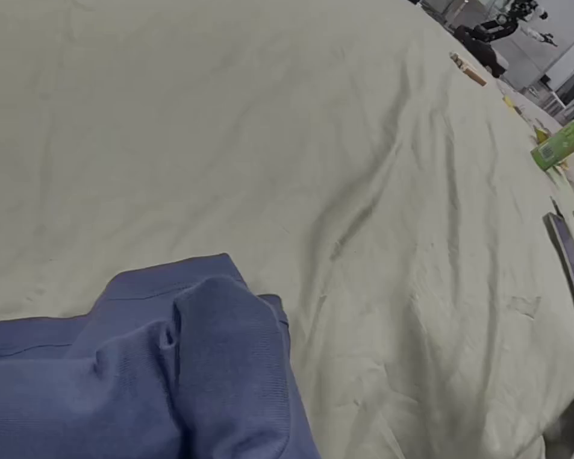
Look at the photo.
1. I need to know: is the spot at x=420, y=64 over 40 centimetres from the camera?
Yes.
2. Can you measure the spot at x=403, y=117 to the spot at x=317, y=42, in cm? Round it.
14
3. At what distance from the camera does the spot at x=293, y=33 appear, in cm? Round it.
39
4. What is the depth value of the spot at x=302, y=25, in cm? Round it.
42
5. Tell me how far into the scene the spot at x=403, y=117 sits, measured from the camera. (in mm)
367
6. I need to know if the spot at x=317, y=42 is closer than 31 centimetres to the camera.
No.
